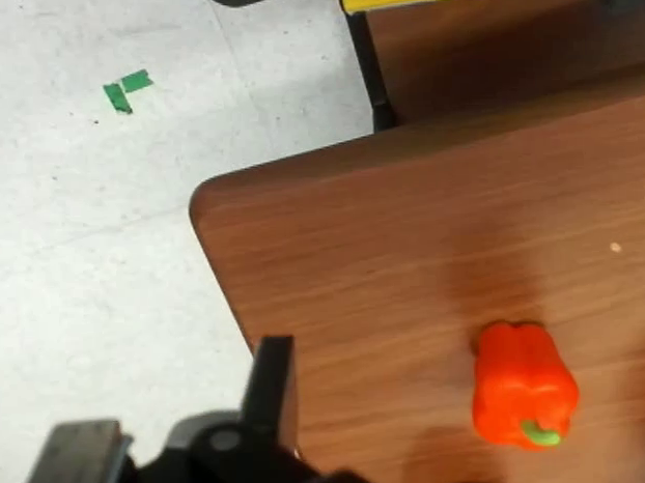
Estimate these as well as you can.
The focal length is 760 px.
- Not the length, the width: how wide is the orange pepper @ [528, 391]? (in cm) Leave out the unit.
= 4.8
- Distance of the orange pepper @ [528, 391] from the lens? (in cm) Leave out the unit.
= 35.7
